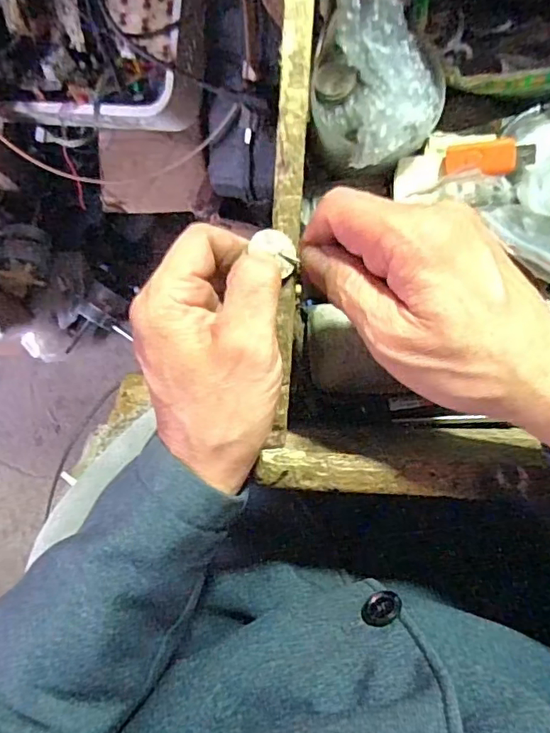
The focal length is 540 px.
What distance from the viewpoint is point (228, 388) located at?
23.3 centimetres

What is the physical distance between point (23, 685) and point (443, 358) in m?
0.241

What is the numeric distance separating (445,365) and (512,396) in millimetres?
29

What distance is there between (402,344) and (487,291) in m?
0.039

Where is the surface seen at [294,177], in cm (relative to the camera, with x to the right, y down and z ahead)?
(1.0, -9.3, 26.8)

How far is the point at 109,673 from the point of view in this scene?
259mm

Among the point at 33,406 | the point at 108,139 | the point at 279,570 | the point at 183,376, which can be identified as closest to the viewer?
the point at 183,376

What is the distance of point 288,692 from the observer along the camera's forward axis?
258 millimetres

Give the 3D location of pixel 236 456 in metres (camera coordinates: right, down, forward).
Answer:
(-0.017, 0.040, 0.243)

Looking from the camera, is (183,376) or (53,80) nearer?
(183,376)

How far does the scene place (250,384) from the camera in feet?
0.768

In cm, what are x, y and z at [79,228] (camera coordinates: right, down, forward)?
(-31.9, -22.6, 89.9)

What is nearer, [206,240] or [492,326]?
[492,326]

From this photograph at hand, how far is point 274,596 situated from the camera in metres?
0.328

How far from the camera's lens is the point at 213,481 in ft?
0.805

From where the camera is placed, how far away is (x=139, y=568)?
24.6cm

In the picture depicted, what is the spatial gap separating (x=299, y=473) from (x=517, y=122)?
24.1cm

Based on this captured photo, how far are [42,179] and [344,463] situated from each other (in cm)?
78.7

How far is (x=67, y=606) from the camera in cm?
25.5

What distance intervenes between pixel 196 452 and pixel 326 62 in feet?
0.780

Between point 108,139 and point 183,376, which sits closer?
point 183,376

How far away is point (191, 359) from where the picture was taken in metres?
0.237

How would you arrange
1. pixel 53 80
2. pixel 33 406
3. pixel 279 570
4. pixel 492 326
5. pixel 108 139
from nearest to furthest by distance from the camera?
pixel 492 326, pixel 279 570, pixel 53 80, pixel 108 139, pixel 33 406
